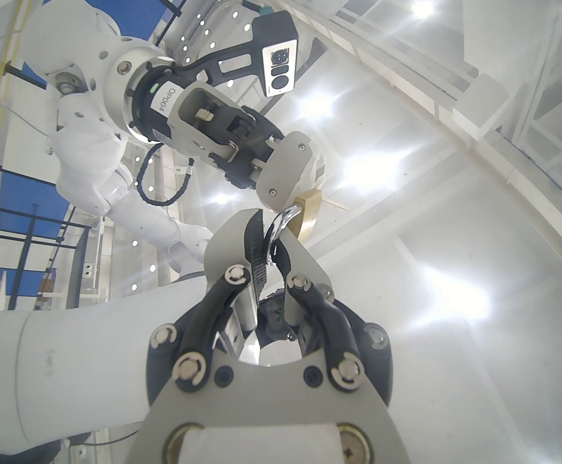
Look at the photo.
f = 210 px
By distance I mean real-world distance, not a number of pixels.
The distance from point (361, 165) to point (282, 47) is seven hundred forty-five centimetres.
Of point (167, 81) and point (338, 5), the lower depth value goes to point (167, 81).
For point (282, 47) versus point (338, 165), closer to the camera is point (282, 47).
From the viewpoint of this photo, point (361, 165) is six hundred seventy-six centimetres away.
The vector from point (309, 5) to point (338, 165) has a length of five hundred fifty-six centimetres.
